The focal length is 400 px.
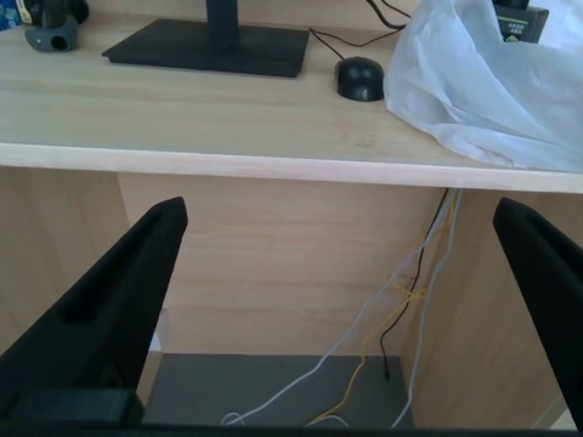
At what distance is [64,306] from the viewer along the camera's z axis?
0.083m

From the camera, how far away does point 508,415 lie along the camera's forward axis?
606 mm

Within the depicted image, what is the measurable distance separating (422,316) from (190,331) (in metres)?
0.606

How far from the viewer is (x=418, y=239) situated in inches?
33.70

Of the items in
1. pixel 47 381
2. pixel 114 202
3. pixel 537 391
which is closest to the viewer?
pixel 47 381

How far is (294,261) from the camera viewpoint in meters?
0.901

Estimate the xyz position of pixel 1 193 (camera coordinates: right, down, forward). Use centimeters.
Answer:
(-35.6, -3.0, 49.2)

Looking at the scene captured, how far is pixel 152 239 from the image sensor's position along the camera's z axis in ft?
0.345

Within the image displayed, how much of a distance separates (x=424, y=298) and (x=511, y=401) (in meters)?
0.360

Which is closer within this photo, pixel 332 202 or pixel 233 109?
pixel 233 109

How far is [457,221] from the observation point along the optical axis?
2.556 feet

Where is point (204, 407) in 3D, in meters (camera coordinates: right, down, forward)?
(-0.225, 0.480, 0.994)

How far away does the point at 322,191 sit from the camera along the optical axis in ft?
2.620

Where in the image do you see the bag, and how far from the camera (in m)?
(533, 84), 0.268 m

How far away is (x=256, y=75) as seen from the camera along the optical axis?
42.7 cm

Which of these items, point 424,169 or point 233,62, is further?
point 233,62

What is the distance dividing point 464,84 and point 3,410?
33.1 cm

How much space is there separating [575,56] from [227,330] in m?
0.973
